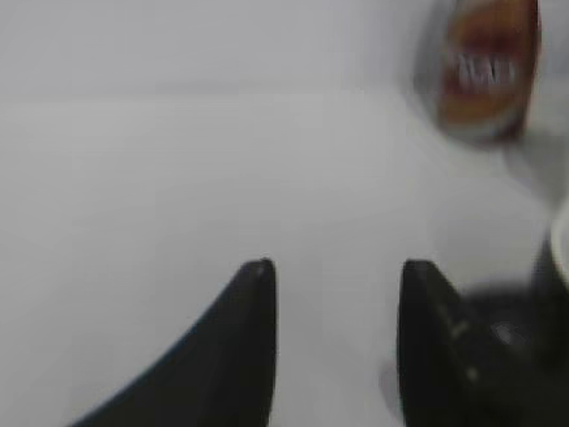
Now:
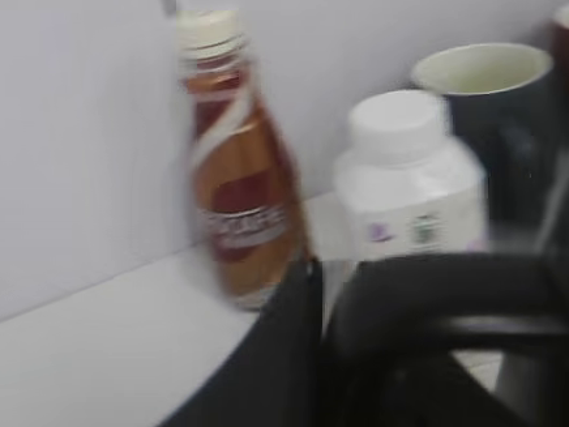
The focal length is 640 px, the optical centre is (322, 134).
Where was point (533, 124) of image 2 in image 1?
out of view
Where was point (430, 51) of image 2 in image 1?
out of view
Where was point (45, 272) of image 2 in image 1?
[297, 64]
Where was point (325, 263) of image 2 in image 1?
[528, 135]
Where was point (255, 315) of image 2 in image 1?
[459, 151]
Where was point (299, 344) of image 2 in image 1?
on the gripper
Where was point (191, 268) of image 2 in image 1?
[409, 102]
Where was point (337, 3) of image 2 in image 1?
out of view
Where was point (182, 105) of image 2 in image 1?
out of view
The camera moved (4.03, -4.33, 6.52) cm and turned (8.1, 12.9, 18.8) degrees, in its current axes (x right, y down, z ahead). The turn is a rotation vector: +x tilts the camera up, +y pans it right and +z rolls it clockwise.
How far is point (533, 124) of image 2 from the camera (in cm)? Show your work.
Match in image 1: out of view, so can't triangulate
Depth: about 34.7 cm
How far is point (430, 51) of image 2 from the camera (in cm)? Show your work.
Match in image 1: out of view, so can't triangulate
Depth: about 45.1 cm
